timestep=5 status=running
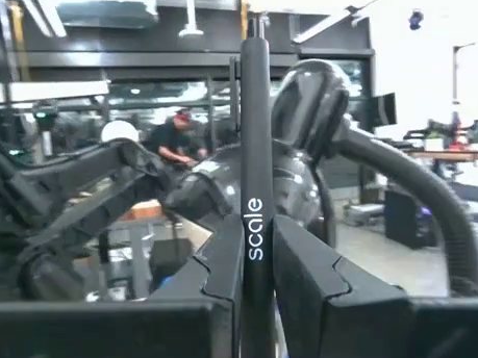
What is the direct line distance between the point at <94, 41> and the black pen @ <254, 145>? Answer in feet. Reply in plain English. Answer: 16.0 feet or so.
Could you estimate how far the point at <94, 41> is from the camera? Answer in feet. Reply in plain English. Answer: Around 14.0 feet.
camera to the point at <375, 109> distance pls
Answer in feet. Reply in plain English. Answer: 12.8 feet or so.
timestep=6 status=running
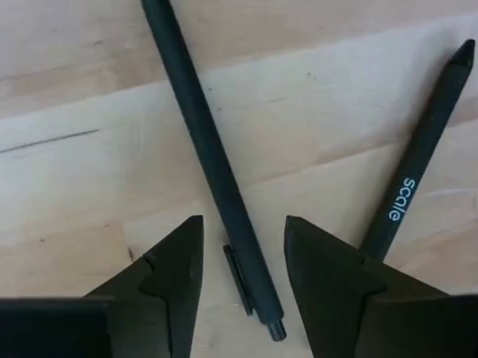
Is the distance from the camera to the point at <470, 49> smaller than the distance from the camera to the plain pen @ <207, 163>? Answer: No
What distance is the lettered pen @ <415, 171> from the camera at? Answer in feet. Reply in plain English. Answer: The camera is 0.4 feet from the lettered pen @ <415, 171>.
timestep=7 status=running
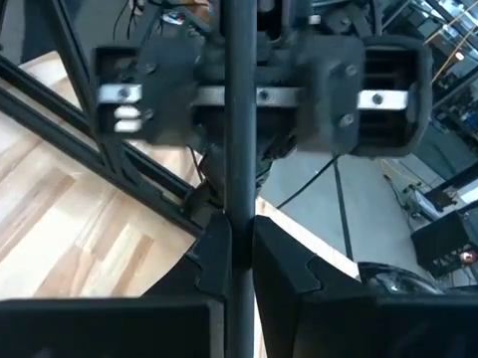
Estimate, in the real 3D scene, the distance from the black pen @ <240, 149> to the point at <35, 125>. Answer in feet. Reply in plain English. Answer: ~1.4 feet
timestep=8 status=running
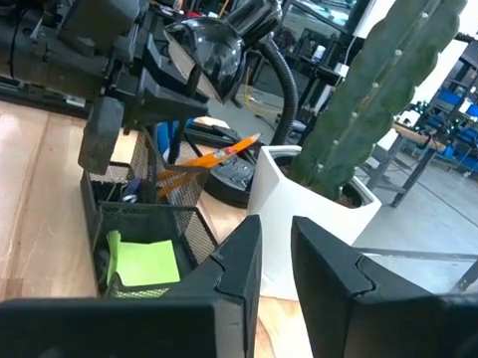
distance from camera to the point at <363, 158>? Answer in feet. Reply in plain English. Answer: That's 1.0 feet.
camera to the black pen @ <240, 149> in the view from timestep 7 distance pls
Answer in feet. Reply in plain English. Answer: About 0.3 feet from the camera.
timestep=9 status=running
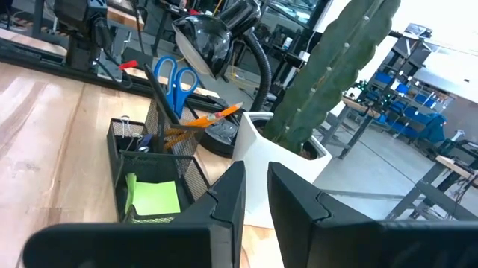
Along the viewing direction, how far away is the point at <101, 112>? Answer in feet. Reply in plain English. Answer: Depth: 1.5 feet.
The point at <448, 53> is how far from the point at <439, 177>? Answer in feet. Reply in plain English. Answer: Roughly 10.0 feet in a straight line.
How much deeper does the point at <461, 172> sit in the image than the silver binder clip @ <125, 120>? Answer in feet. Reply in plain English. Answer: It's 5.7 feet deeper.
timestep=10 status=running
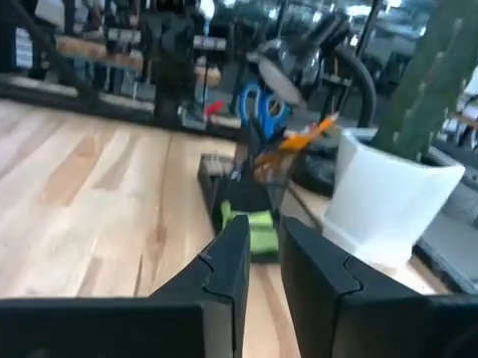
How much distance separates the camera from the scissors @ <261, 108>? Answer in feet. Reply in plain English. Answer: Roughly 1.6 feet from the viewpoint.
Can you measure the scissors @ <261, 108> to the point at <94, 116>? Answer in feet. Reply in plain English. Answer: Roughly 1.2 feet in a straight line.
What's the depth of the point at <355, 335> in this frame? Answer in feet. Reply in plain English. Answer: That's 0.2 feet.
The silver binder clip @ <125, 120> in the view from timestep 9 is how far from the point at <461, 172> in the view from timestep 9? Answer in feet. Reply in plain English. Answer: Close to 9.2 feet.
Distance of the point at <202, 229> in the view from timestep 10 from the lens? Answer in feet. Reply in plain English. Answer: It's roughly 1.3 feet from the lens.
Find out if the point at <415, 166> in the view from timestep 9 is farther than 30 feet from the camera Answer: No
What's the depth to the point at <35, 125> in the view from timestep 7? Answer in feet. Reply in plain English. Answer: I'd say 1.4 feet.
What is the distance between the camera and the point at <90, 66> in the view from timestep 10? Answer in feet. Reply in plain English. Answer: It's roughly 5.3 feet from the lens.
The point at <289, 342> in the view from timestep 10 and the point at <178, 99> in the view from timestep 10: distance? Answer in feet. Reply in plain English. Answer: Around 1.7 feet.
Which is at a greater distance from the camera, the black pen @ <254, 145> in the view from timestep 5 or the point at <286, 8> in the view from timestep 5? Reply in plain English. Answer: The point at <286, 8> in the view from timestep 5.
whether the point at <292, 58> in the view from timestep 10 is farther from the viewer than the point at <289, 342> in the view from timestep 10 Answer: Yes
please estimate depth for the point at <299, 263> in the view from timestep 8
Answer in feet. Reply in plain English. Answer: Approximately 0.3 feet.
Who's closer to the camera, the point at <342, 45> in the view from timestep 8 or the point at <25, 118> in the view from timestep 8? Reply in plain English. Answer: The point at <25, 118> in the view from timestep 8 is the nearer one.
